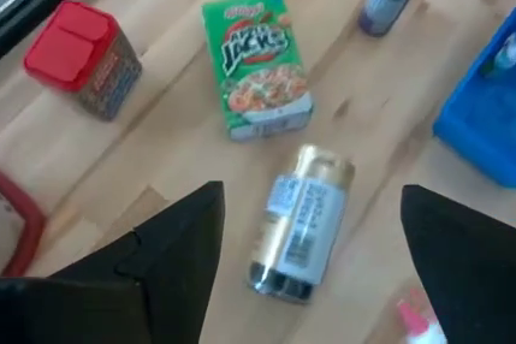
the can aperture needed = 2 in
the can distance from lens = 11 in
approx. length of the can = 4 in
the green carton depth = 13 in
